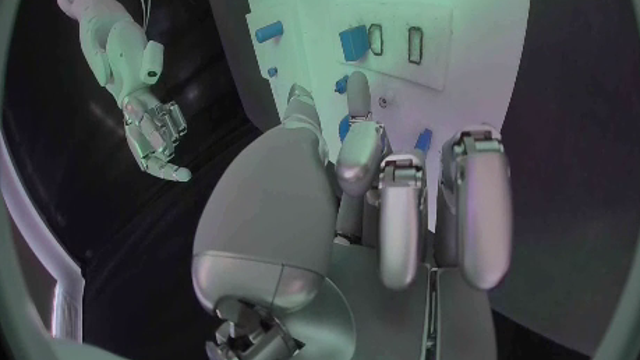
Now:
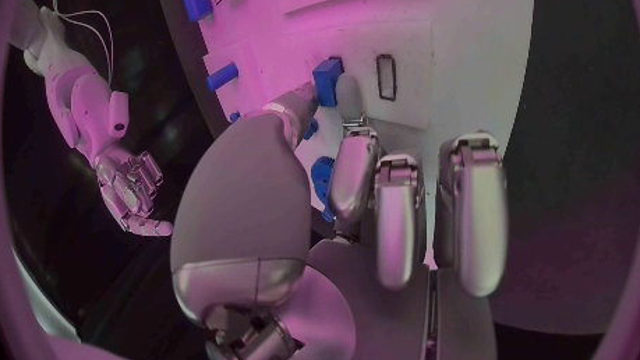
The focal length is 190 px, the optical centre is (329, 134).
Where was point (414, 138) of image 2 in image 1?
[432, 98]
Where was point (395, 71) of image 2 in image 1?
[422, 41]
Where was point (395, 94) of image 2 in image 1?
[420, 59]
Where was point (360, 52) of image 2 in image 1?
[396, 23]
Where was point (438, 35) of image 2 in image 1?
[456, 18]
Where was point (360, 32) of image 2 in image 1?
[398, 8]
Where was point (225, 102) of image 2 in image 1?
[262, 60]
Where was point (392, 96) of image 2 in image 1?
[418, 61]
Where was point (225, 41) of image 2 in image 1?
[271, 2]
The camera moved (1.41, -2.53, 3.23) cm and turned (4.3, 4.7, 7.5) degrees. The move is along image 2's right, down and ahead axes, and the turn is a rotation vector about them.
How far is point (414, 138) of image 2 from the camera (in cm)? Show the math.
Same point in image 1: (432, 98)
Lens distortion: too large to triangulate
Depth ≈ 12.5 cm
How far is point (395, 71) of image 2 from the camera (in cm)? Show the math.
Same point in image 1: (422, 41)
Lens distortion: too large to triangulate
Depth ≈ 10.5 cm
